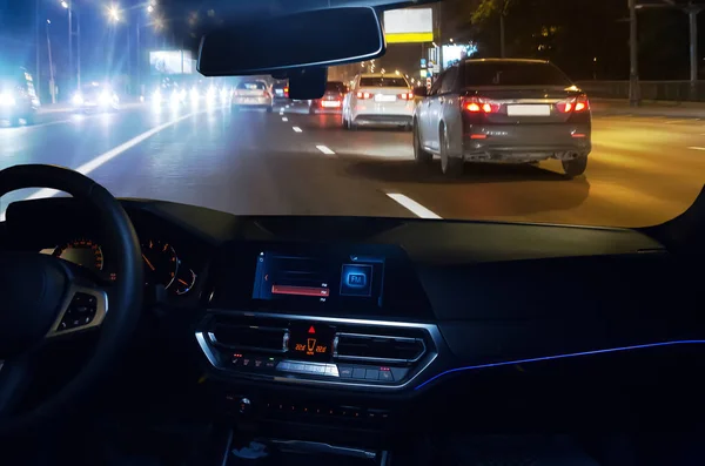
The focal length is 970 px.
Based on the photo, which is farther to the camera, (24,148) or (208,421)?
(24,148)

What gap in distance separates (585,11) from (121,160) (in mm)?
47359

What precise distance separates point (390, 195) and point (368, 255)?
25.7 ft

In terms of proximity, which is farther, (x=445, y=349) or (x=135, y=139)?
(x=135, y=139)

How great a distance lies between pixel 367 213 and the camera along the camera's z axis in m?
9.62

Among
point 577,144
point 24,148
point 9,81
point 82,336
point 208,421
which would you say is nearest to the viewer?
point 82,336

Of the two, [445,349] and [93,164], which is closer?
[445,349]

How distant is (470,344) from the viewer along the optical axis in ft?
9.85

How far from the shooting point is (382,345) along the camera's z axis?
303 cm

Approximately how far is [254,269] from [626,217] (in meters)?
6.30

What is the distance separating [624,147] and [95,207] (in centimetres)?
1671

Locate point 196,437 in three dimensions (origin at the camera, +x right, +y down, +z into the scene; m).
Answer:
(-0.52, 0.68, 3.24)

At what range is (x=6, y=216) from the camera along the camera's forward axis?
3.68 metres

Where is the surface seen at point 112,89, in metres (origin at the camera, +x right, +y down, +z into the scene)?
(-12.26, -7.31, 49.56)

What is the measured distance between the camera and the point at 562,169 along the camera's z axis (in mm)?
13688

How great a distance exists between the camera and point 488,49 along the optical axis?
215ft

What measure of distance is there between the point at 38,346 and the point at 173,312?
696 millimetres

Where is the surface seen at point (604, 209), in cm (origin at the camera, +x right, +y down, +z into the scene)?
(248, -23, 955)

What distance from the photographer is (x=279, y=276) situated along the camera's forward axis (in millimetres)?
3270

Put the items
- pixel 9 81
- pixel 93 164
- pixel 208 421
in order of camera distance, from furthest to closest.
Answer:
pixel 9 81 > pixel 93 164 > pixel 208 421

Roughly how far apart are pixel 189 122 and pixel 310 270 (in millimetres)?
28386

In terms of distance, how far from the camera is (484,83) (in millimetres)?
12797

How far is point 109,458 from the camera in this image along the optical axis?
3.19 m
